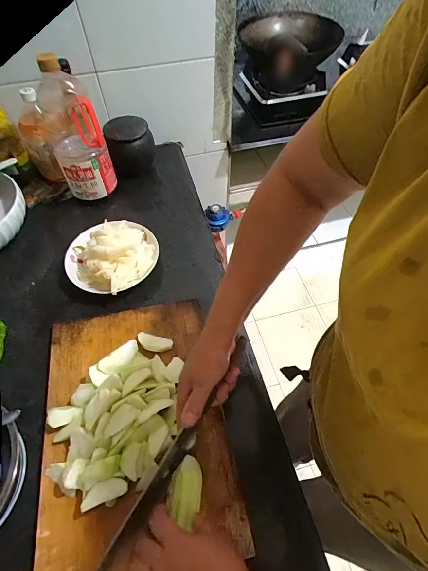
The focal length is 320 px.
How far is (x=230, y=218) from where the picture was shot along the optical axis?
35.79 inches

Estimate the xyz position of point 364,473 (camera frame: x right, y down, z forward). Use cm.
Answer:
(12.3, 15.4, 26.1)

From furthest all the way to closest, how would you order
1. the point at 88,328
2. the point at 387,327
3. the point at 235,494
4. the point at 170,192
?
the point at 170,192, the point at 88,328, the point at 235,494, the point at 387,327

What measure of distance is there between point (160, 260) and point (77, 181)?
270 millimetres

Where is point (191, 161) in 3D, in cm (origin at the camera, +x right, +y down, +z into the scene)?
(-6.5, -36.5, 93.7)

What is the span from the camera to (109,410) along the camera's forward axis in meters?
0.452

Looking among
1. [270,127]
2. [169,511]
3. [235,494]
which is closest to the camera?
[169,511]

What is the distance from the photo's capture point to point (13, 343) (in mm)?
565

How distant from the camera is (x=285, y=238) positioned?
381mm

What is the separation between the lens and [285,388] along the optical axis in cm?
126.7

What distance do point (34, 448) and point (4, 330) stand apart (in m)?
0.216

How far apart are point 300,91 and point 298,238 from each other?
0.904m

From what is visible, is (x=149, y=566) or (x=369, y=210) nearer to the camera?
(x=369, y=210)

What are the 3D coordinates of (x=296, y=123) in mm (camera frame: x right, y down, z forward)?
(260, -508, 995)

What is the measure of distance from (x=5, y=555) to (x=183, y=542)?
0.872 feet

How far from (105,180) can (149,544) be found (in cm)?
66.5

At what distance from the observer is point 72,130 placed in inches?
26.01

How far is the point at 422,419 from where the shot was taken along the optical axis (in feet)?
0.589

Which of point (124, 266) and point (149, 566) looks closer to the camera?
point (149, 566)

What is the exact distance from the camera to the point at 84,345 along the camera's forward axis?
542mm

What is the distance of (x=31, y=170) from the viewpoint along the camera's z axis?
77.2 cm

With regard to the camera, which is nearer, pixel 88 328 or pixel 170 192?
pixel 88 328

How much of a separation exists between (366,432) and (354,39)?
1466 millimetres
